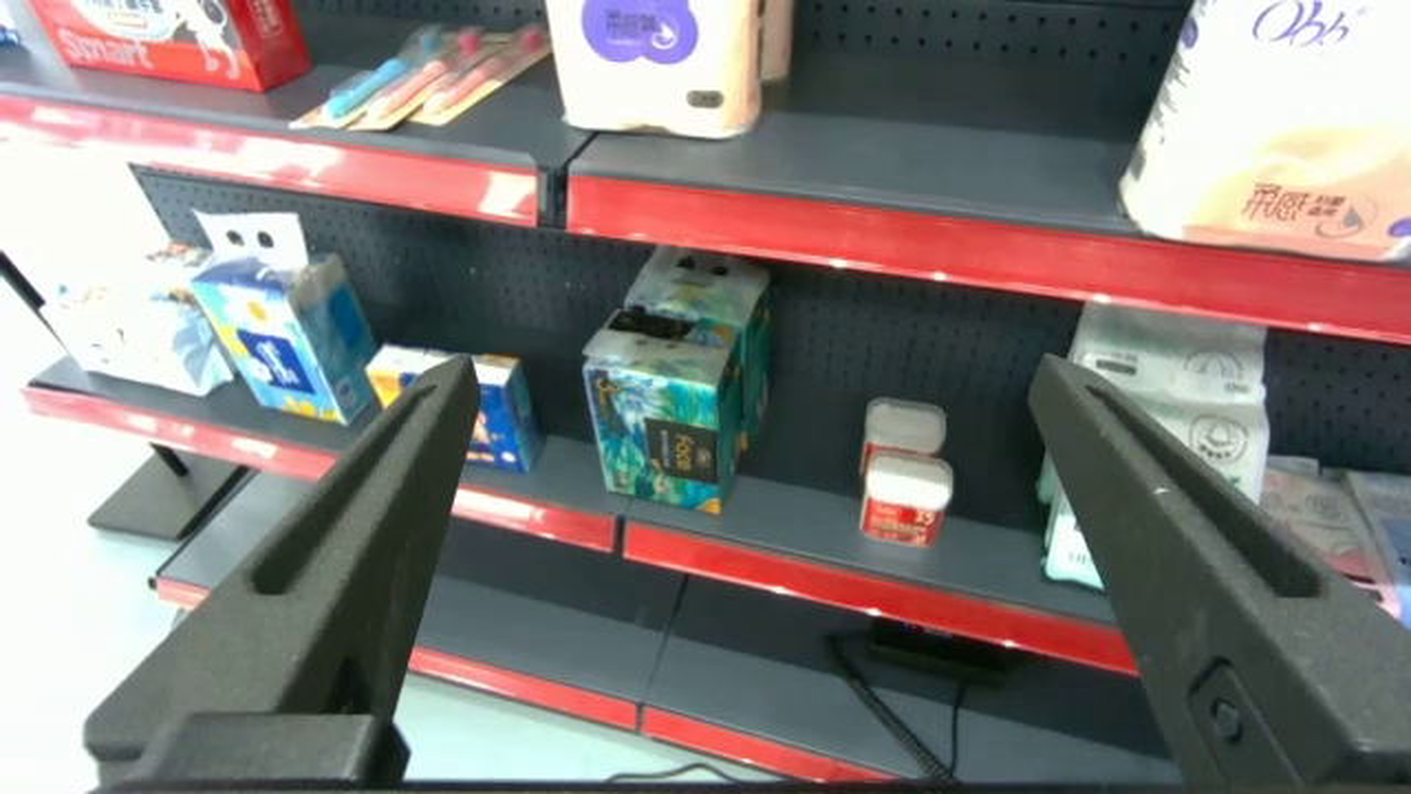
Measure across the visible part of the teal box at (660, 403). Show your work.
Real span: about 19.2 cm
Edge pixels: (655, 498), (666, 318)
Span in the image = sqrt((666 - 655)^2 + (498 - 318)^2) = 180 px
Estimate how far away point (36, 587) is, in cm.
120.9
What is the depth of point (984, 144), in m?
0.524
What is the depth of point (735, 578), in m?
0.739
